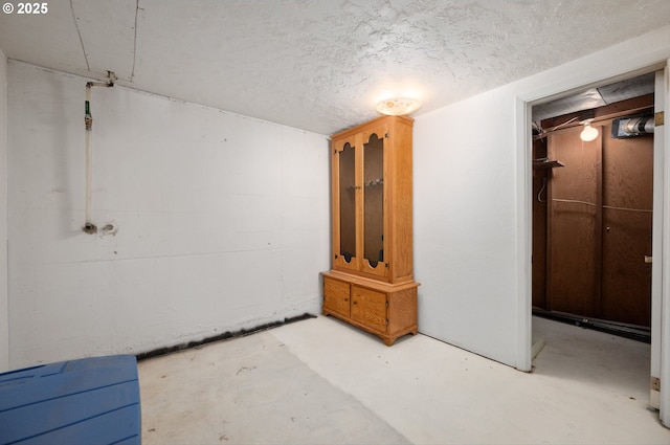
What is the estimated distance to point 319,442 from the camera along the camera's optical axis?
1408mm

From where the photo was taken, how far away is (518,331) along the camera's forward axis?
207 centimetres

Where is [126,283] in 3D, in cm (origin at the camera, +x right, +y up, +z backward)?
(-172, -50, -219)

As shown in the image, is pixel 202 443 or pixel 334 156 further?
pixel 334 156

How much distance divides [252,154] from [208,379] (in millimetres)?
2075

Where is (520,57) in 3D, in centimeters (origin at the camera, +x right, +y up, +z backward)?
(125, 111, -179)

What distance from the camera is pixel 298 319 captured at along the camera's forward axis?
313 centimetres

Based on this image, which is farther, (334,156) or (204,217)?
(334,156)

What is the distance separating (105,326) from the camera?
2098mm

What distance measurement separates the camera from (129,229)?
7.21 feet

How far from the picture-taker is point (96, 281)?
2072 mm

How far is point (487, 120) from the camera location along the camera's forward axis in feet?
7.44

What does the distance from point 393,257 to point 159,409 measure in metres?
2.07

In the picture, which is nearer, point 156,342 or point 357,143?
point 156,342

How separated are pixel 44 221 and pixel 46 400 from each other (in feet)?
5.35

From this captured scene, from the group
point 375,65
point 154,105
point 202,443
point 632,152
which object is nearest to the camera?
point 202,443

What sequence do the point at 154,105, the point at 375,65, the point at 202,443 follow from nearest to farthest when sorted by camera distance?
the point at 202,443 < the point at 375,65 < the point at 154,105

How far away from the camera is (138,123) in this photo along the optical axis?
7.34ft

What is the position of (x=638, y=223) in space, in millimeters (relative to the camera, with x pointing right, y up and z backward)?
(3184, -11, -2795)

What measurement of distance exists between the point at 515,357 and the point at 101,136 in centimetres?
370

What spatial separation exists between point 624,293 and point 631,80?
2.16m

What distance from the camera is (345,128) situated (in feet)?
10.5

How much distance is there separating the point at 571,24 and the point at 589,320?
303 centimetres
